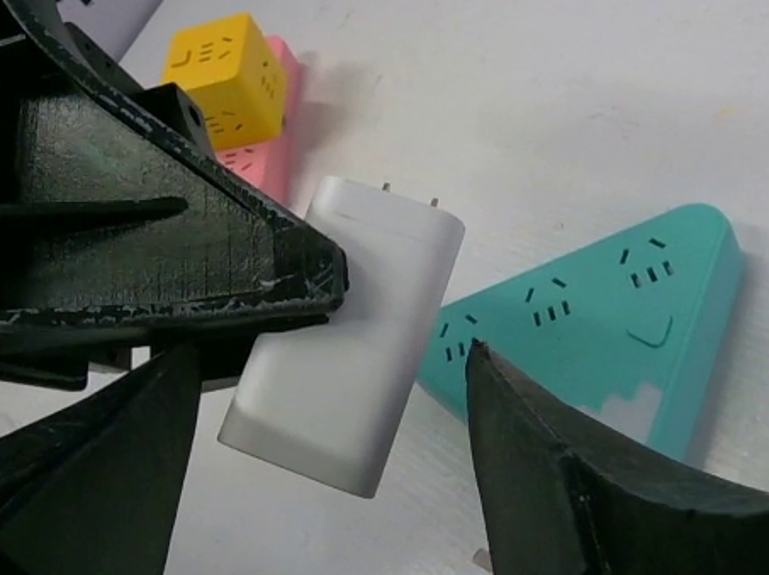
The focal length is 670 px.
Query: In which direction, right or left, would the teal power strip travel across the frame if it were taken away from the middle?
Result: Right
Query: If a wiper moved leftward across the whole photo, which would it pass later, the teal power strip or the white plug adapter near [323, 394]?
Result: The white plug adapter
Query: If I tell someone to run a cable straight from the camera to one object, which needs more cable, the white plug adapter or the teal power strip?
Result: The teal power strip
